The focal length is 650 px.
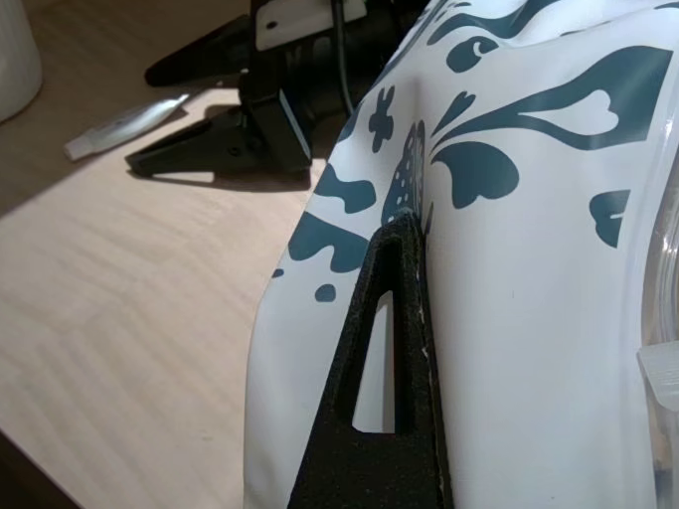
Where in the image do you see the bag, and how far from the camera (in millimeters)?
(554, 291), 82 millimeters

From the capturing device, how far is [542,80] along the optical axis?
10.3cm

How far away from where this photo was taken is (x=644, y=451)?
7.0 cm

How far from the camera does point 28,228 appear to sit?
1.033 feet

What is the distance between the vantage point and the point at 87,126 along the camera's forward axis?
362mm

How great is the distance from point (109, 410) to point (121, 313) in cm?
4.6

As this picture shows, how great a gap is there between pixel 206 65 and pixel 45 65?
0.125 m

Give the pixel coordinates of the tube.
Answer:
[126,126]

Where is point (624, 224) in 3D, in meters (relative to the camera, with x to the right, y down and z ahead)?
(0.039, -0.004, 0.087)

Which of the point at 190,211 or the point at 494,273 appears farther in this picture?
the point at 190,211

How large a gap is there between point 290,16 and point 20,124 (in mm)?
168

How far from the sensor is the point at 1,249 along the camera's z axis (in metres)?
0.306

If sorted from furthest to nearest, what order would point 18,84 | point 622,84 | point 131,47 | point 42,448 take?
point 131,47, point 18,84, point 42,448, point 622,84

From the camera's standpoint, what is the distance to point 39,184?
33.3 centimetres

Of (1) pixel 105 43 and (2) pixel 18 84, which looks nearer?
(2) pixel 18 84

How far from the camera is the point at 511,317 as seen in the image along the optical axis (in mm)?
81

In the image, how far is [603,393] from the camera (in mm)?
74

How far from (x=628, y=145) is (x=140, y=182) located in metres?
0.285

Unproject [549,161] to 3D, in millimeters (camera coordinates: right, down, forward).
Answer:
(31, -14, 94)
